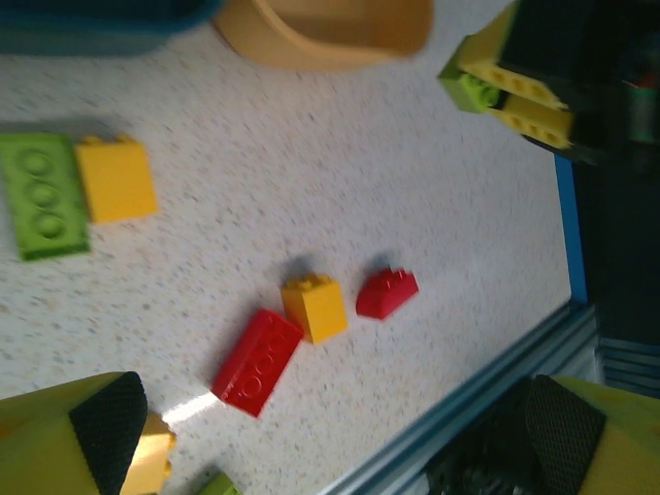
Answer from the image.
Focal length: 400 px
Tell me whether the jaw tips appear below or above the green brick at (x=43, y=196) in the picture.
below
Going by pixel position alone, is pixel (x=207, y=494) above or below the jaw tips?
below
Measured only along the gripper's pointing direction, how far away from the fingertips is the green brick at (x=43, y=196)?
4.8 inches
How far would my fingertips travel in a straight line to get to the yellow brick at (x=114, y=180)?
6.7 inches
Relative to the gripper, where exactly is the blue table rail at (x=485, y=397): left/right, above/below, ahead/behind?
right by 6.6 inches, down by 11.0 inches and forward by 10.1 inches
